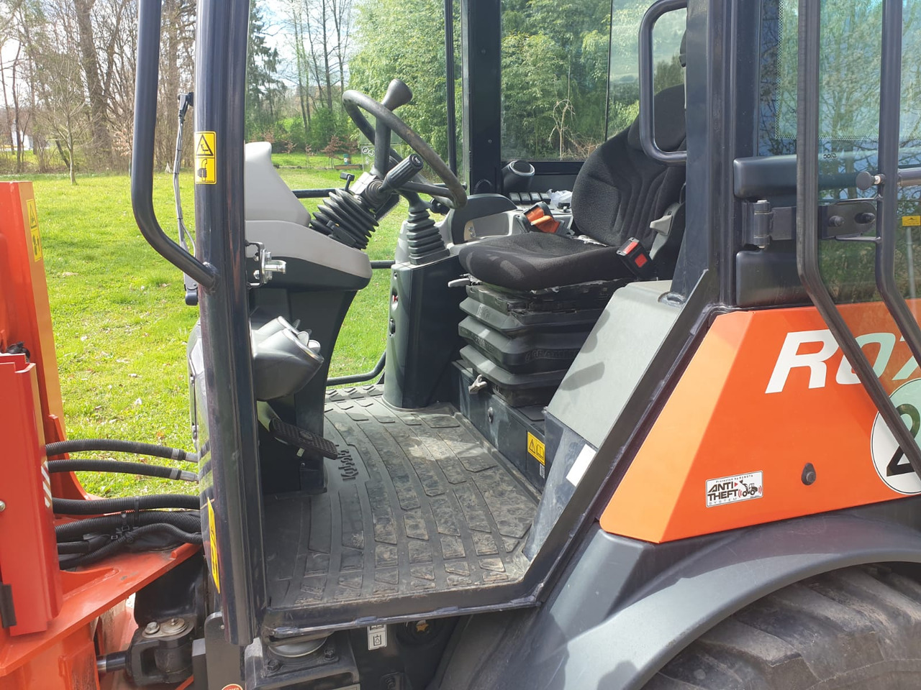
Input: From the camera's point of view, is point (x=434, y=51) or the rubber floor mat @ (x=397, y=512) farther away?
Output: Point (x=434, y=51)
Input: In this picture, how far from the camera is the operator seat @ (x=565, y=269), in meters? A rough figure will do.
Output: Approximately 2.53 meters
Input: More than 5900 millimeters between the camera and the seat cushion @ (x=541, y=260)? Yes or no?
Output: No
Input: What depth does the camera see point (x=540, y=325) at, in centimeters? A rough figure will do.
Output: Approximately 260 centimeters
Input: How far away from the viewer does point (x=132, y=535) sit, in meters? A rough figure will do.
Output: Approximately 2.47 meters
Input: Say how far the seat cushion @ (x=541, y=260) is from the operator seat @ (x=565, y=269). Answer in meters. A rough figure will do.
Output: Approximately 0.07 meters
